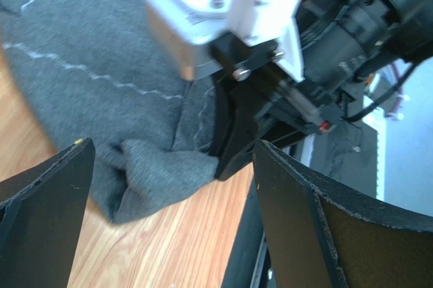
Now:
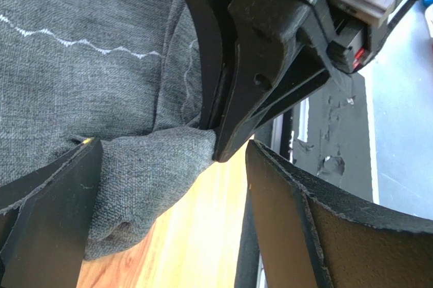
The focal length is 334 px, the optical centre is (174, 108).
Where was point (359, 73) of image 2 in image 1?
[372, 127]
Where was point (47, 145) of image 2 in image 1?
[99, 146]
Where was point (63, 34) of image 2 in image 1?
[117, 79]
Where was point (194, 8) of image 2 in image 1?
moved
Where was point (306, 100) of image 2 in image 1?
[310, 143]
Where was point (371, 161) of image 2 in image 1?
hidden
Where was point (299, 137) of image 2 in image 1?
hidden
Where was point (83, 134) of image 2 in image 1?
[123, 143]
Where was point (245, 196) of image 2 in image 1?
[243, 209]
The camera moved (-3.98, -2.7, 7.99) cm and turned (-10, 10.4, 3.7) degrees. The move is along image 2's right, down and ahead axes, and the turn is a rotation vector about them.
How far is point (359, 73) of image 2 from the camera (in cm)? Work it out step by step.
In image 1: (372, 127)
Lens distortion: small
Corrected for the turn = (372, 127) rotated by (10, -10.4, -3.7) degrees = (297, 59)
Shift in x = 297 - 359 = -62 px
Pixels from centre = 297 - 174 = 123 px
Depth = (focal length * move right - pixels from centre * move ahead) / shift = (334 * (-3.98) - 123 * 7.99) / (-62) = (-1329.32 - 982.77) / (-62) = -2312.09 / (-62) = 37.3 cm
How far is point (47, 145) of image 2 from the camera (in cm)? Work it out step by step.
In image 1: (99, 146)
Lens distortion: small
Corrected for the turn = (99, 146) rotated by (10, -10.4, -3.7) degrees = (33, 95)
Shift in y = 95 - 145 = -50 px
Pixels from centre = 95 - 108 = -13 px
Depth = (focal length * move down - pixels from centre * move ahead) / shift = (334 * (-2.7) - (-13) * 7.99) / (-50) = (-901.8 - (-103.87)) / (-50) = -797.93 / (-50) = 16.0 cm
